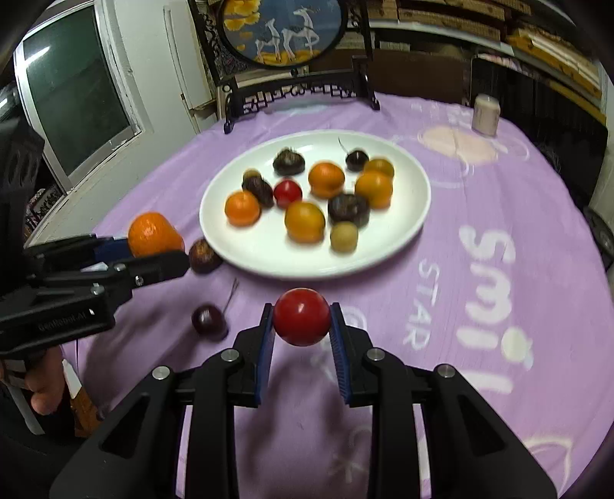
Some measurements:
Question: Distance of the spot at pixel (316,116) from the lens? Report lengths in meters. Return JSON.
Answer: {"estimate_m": 0.482}

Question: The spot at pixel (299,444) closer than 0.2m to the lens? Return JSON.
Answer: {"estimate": true}

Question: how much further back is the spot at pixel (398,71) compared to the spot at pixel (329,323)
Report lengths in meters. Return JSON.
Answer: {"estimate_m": 0.733}

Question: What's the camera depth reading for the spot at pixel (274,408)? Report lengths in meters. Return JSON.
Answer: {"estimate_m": 0.137}

